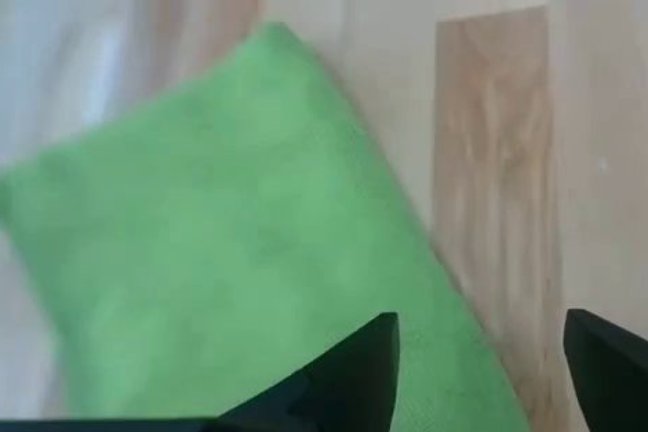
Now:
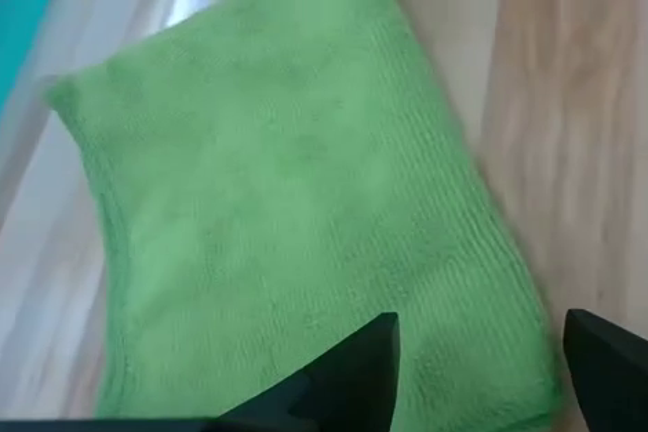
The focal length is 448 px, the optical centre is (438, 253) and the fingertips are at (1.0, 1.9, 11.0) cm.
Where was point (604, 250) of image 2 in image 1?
[544, 324]
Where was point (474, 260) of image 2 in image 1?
[444, 339]
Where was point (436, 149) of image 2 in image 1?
[400, 241]
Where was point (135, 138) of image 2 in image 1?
[82, 234]
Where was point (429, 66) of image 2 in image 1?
[380, 161]
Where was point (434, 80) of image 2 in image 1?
[387, 174]
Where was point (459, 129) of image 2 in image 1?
[417, 220]
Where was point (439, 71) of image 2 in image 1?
[390, 166]
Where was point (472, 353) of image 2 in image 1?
[452, 421]
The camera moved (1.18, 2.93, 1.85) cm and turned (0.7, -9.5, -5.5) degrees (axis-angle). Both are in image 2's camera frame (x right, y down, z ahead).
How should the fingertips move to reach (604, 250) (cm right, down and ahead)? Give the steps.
Same point in image 1: (544, 324)
Lens distortion: small
With the camera's turn undone = (544, 324) rotated by (-0.7, 9.5, 5.5) degrees = (618, 348)
Parallax in y = 348 − 250 = 98 px
Pixels from centre = 348 − 253 = 95 px
Depth = (focal length × move down − pixels from centre × move ahead) ÷ parallax = (448 × 2.93 − 95 × 1.85) ÷ 98 = (1312.64 − 175.75) ÷ 98 = 1136.89 ÷ 98 = 11.6 cm
Right of the camera = (x − centre x) × depth ÷ focal length = (604 − 438) × 11.6 ÷ 448 = 4.3 cm
Down from the camera = (y − centre y) × depth ÷ focal length = (250 − 253) × 11.6 ÷ 448 = -0.1 cm
From the fingertips = (right, down, depth) − fingertips = (4.3, -0.1, 11.6) − (1.0, 1.9, 11.0) = (3.3, -2.0, 0.6) cm
Between the fingers? maybe
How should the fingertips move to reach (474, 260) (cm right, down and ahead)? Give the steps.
Same point in image 1: (444, 339)
Lens distortion: small
With the camera's turn undone = (444, 339) rotated by (-0.7, 9.5, 5.5) degrees = (510, 350)
Parallax in y = 350 − 260 = 90 px
Pixels from centre = 350 − 253 = 97 px
Depth = (focal length × move down − pixels from centre × move ahead) ÷ parallax = (448 × 2.93 − 97 × 1.85) ÷ 90 = (1312.64 − 179.45) ÷ 90 = 1133.19 ÷ 90 = 12.6 cm
Right of the camera = (x − centre x) × depth ÷ focal length = (474 − 438) × 12.6 ÷ 448 = 1.0 cm
Down from the camera = (y − centre y) × depth ÷ focal length = (260 − 253) × 12.6 ÷ 448 = 0.2 cm
From the fingertips = (right, down, depth) − fingertips = (1.0, 0.2, 12.6) − (1.0, 1.9, 11.0) = (0.0, -1.7, 1.6) cm
Between the fingers? no
